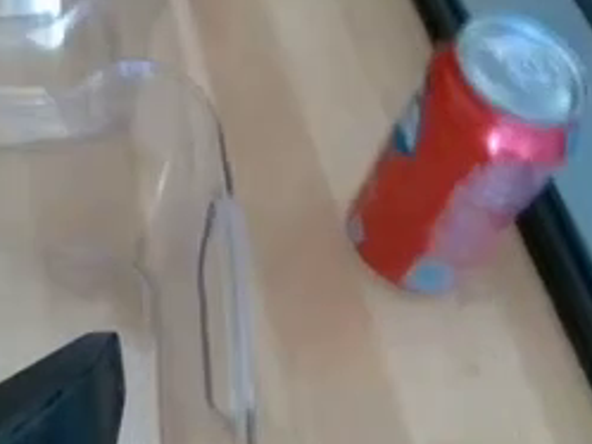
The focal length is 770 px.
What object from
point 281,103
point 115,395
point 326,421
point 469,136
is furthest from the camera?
point 281,103

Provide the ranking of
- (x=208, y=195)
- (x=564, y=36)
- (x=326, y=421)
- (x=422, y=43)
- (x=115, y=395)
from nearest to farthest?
(x=115, y=395), (x=326, y=421), (x=208, y=195), (x=422, y=43), (x=564, y=36)

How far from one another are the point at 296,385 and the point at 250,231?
0.079 m

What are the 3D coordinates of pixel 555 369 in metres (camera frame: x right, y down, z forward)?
(0.124, 0.071, 0.366)

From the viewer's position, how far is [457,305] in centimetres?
37.3

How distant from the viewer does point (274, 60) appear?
0.436 m

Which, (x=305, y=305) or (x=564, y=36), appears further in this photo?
(x=564, y=36)

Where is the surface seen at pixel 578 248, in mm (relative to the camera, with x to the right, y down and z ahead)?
(143, 13, 388)

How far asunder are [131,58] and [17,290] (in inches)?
5.85

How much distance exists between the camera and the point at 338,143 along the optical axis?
413 mm

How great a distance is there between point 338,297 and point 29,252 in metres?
0.139

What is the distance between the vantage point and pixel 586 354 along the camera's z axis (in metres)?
0.368

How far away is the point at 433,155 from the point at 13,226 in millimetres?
183

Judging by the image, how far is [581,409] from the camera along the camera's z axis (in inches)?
14.05

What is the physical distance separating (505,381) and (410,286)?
0.204ft

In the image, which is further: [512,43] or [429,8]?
[429,8]

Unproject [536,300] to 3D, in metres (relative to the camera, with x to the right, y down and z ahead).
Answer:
(0.121, 0.040, 0.387)

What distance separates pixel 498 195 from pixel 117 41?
0.224 m

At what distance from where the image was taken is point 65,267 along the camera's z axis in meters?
0.333

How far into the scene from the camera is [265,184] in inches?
15.18

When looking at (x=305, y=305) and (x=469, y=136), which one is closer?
(x=469, y=136)

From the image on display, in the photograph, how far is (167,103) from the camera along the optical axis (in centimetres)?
39.9

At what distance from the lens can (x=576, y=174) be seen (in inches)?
65.10
